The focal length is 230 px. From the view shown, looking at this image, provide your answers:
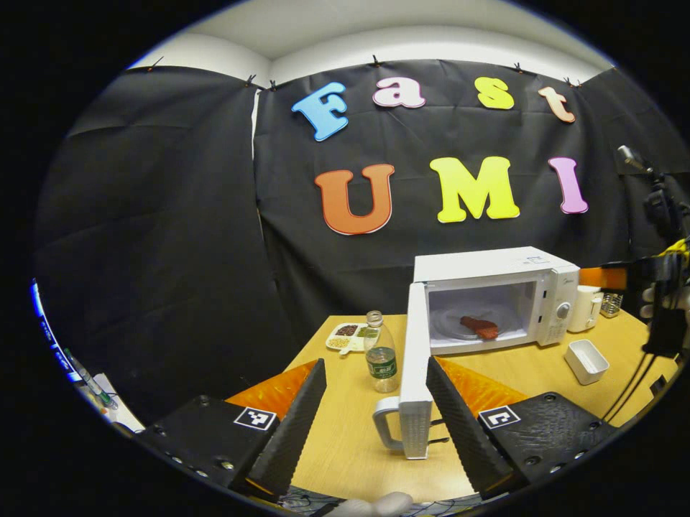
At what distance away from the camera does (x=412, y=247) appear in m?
0.825

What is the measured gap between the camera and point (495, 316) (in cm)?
54.2

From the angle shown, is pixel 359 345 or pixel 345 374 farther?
pixel 359 345

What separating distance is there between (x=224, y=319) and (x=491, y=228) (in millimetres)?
1080

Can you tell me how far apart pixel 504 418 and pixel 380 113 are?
103.1cm

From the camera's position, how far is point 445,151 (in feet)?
2.421

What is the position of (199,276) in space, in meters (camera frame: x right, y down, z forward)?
(-0.515, 0.068, 0.688)

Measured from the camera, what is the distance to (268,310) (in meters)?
0.892

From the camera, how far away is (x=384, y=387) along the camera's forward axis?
0.401 metres

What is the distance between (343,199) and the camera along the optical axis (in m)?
0.852

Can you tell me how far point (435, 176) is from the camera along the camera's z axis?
766mm

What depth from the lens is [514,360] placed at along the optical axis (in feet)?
1.260

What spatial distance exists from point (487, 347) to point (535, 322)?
0.142m

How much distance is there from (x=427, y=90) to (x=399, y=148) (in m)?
0.367

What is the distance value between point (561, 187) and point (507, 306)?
25.81 inches

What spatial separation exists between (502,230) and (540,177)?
1.083 feet

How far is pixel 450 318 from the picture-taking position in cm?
60.5

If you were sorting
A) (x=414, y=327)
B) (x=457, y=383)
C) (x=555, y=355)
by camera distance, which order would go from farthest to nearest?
(x=555, y=355) → (x=414, y=327) → (x=457, y=383)

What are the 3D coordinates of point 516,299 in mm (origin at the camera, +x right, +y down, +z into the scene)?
(462, 127, 490)

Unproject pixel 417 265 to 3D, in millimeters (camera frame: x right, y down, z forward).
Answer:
(189, 20, 575)

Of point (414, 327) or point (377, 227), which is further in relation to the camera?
point (377, 227)

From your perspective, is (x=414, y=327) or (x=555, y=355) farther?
(x=555, y=355)

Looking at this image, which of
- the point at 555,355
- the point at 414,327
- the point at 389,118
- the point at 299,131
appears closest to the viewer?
the point at 414,327
